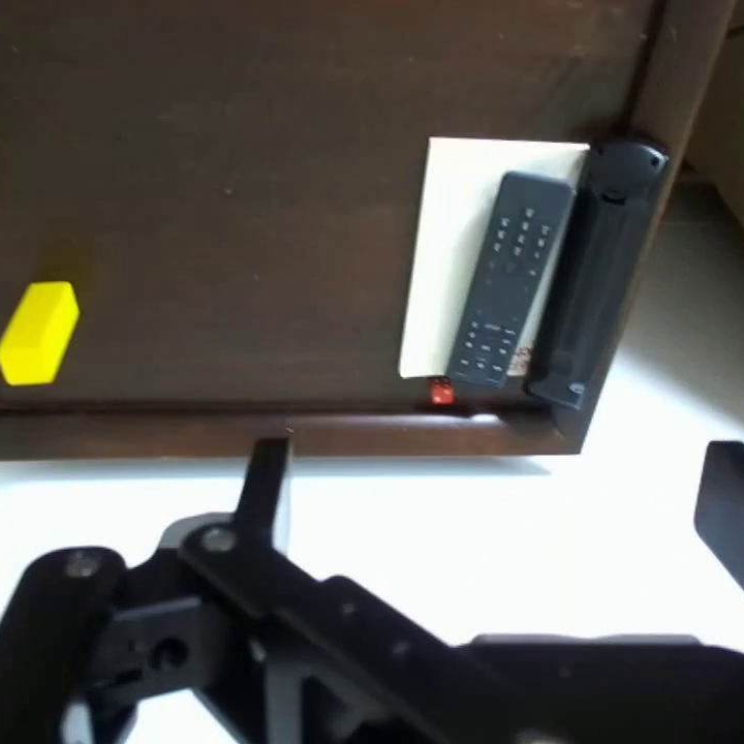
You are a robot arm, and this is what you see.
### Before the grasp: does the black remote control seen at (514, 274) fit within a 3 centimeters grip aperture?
nope

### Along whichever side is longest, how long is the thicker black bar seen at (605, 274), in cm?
around 19.8 centimeters

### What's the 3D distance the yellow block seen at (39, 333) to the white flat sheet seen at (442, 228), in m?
It comes to 0.278 meters.

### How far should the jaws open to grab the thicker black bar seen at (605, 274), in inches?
That'd be about 2.0 inches.

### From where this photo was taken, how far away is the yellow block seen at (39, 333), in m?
Its depth is about 0.499 meters.

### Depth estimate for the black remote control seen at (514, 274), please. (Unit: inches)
The depth is 20.1 inches.

